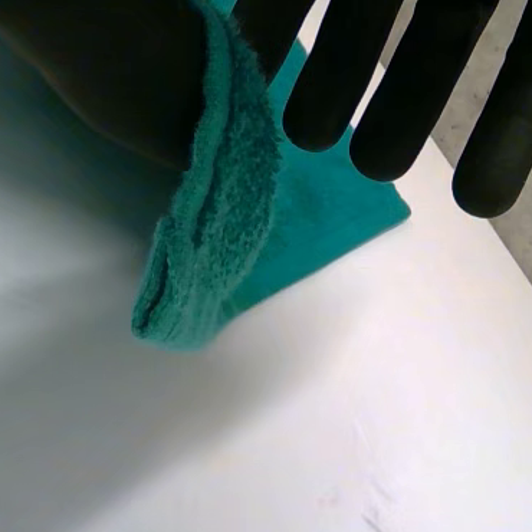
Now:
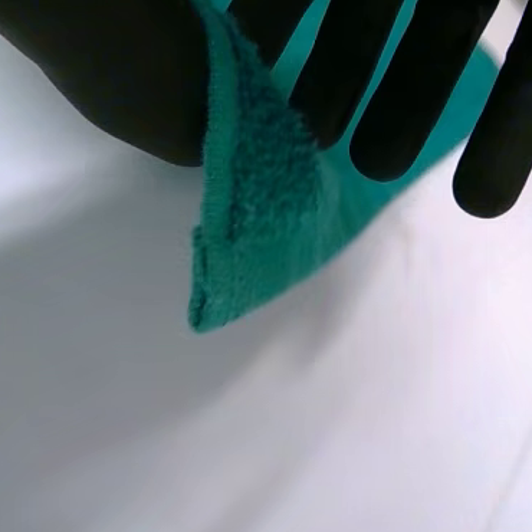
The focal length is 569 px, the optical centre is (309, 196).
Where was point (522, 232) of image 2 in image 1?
[503, 512]
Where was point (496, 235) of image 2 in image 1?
[478, 523]
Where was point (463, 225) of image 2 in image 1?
[445, 519]
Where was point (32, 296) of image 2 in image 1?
out of view
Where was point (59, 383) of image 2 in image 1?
out of view
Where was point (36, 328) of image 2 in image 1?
out of view
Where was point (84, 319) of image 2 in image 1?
out of view
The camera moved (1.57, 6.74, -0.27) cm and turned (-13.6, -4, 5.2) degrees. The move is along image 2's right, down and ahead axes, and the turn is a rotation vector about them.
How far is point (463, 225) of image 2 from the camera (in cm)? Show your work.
Same point in image 1: (445, 519)
Lens distortion: small
Corrected for the turn = (445, 519) rotated by (13.6, 4, -5.2) degrees = (494, 350)
Shift in y = 350 - 225 = 125 px
Pixels from centre = 350 - 196 = 154 px
Depth = (focal length * move down - pixels from centre * move ahead) / shift = (569 * 6.74 - 154 * (-0.27)) / 125 = (3835.06 - (-41.58)) / 125 = 3876.64 / 125 = 31.0 cm
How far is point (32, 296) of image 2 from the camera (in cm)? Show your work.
Same point in image 1: out of view, so can't triangulate
Depth: about 16.7 cm
